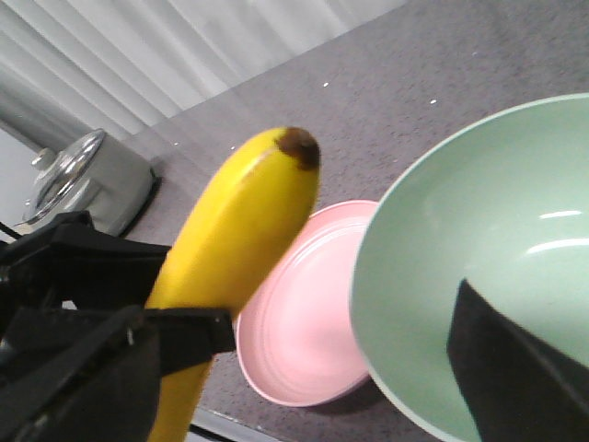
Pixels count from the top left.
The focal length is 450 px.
### Tapping the green bowl at pixel 490,211 on its right edge sends it which way, toward the centre or away from the centre of the image?
toward the centre

### As a diptych made by cutting this image in two, which panel shows the part of the green bowl at pixel 490,211, left or right?
right

